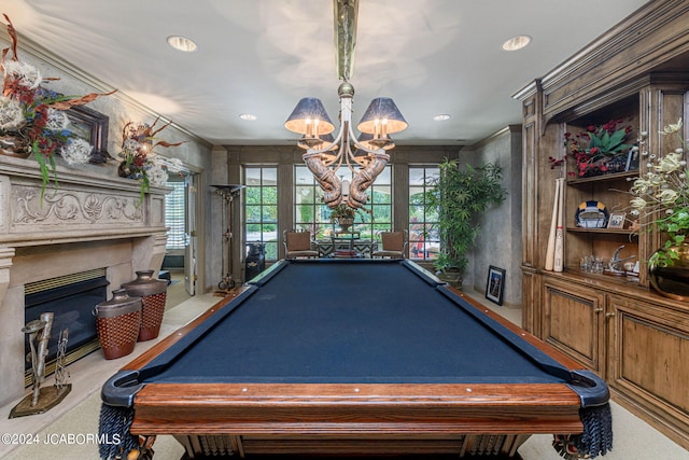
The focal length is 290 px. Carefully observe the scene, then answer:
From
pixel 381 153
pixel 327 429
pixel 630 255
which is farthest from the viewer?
pixel 630 255

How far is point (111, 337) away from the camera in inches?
98.8

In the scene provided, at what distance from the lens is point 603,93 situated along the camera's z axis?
7.07ft

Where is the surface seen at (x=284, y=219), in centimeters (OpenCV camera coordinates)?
(-107, -19, 522)

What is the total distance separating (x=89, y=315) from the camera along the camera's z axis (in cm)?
273

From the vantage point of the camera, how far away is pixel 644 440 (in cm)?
164

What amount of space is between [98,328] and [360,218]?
391 centimetres

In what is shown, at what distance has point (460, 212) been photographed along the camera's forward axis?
446 centimetres

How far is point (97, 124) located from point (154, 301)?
5.67 feet

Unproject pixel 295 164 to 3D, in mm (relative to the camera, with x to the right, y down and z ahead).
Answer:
(-873, -1170, 5211)

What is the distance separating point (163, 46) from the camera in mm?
2148

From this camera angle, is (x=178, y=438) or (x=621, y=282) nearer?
(x=178, y=438)

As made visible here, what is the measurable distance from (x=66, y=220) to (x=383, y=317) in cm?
246

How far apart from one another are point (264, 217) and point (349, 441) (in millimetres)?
4757

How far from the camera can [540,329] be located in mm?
2680

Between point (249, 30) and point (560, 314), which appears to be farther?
point (560, 314)

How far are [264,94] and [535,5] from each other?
7.54 ft

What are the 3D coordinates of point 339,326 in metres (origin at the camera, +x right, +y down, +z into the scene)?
(-0.02, 0.42, 1.28)

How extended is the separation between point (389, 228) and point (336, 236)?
0.98 meters

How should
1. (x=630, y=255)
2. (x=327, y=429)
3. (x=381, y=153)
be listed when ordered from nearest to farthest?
(x=327, y=429)
(x=381, y=153)
(x=630, y=255)

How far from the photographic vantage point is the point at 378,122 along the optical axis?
186cm

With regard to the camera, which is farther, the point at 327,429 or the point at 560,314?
the point at 560,314

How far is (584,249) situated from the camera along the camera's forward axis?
2693mm
